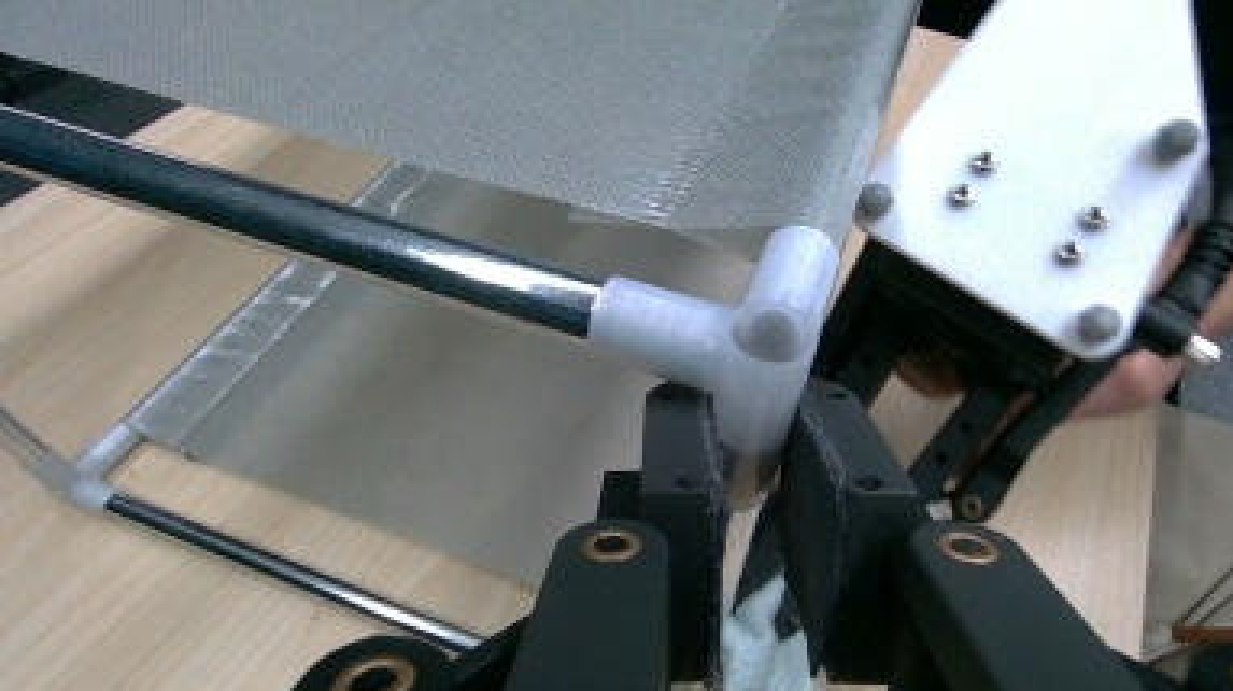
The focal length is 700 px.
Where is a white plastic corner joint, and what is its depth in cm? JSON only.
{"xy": [727, 350], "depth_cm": 9.3}
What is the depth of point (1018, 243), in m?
0.125
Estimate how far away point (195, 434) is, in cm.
30.8
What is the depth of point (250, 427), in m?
0.311
